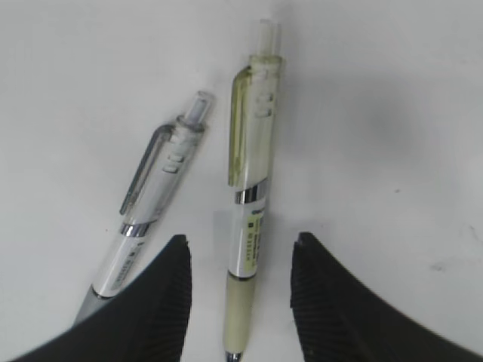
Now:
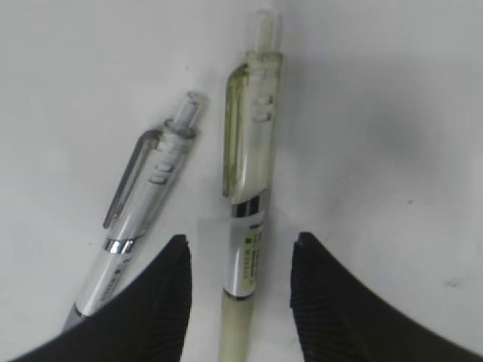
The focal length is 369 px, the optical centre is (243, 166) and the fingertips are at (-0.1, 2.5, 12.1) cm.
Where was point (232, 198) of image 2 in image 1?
[237, 187]
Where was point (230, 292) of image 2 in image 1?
[234, 273]
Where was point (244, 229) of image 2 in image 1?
[247, 214]
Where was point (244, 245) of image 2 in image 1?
[247, 229]
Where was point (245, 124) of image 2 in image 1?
[248, 118]
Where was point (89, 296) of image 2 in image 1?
[105, 278]
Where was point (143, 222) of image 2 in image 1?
[156, 208]
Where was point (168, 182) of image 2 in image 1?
[179, 171]
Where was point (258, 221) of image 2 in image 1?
[259, 207]
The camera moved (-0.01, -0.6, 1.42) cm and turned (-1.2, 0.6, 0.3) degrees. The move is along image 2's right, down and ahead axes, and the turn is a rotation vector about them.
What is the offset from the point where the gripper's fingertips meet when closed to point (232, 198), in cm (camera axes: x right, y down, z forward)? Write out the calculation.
Same point in image 1: (237, 187)
Lens distortion: small
Without the rotation = (237, 187) rotated by (1.2, -0.6, -0.3) degrees = (233, 179)
Parallax in y = 179 - 198 = -19 px
Pixels from centre = 179 - 166 = 13 px
Depth = (focal length · move down - pixels from centre · move ahead) / parallax = (369 · (-0.6) - 13 · 1.42) / (-19) = (-221.4 - 18.46) / (-19) = -239.86 / (-19) = 12.6 cm
Right of the camera = (x - centre x) · depth / focal length = (232 - 243) · 12.6 / 369 = -0.4 cm
Down from the camera = (y - centre y) · depth / focal length = (198 - 166) · 12.6 / 369 = 1.1 cm
From the fingertips = (right, down, depth) - fingertips = (-0.4, 1.1, 12.6) - (-0.1, 2.5, 12.1) = (-0.3, -1.4, 0.5) cm
Is that point where the fingertips would close? maybe
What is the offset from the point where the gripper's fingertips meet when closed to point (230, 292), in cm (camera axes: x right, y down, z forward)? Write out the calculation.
Same point in image 1: (234, 273)
Lens distortion: small
Without the rotation = (234, 273) rotated by (1.2, -0.6, -0.3) degrees = (231, 265)
Parallax in y = 265 - 292 = -27 px
Pixels from centre = 265 - 166 = 99 px
Depth = (focal length · move down - pixels from centre · move ahead) / parallax = (369 · (-0.6) - 99 · 1.42) / (-27) = (-221.4 - 140.58) / (-27) = -361.98 / (-27) = 13.4 cm
Right of the camera = (x - centre x) · depth / focal length = (230 - 243) · 13.4 / 369 = -0.5 cm
Down from the camera = (y - centre y) · depth / focal length = (292 - 166) · 13.4 / 369 = 4.6 cm
From the fingertips = (right, down, depth) - fingertips = (-0.5, 4.6, 13.4) - (-0.1, 2.5, 12.1) = (-0.4, 2.1, 1.3) cm
Is that point where the fingertips would close? no
